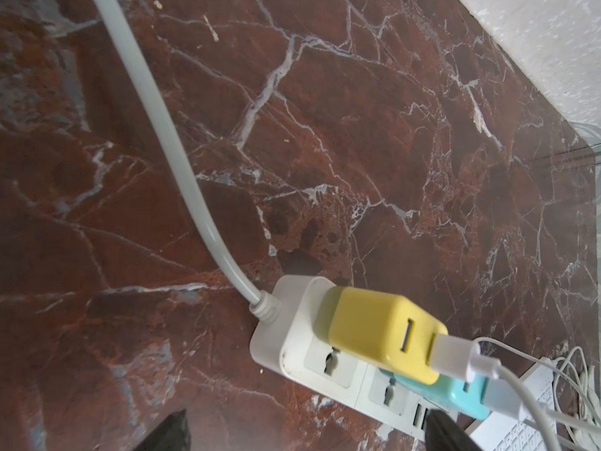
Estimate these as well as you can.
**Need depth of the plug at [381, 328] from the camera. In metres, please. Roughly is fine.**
Close to 0.12 m.

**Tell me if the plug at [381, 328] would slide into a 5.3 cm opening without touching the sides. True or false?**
true

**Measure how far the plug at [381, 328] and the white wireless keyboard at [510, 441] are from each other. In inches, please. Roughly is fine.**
My estimate is 12 in.

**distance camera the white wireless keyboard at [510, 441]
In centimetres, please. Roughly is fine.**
Somewhere near 32 cm.

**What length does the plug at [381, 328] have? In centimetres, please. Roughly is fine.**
I make the plug at [381, 328] about 4 cm.

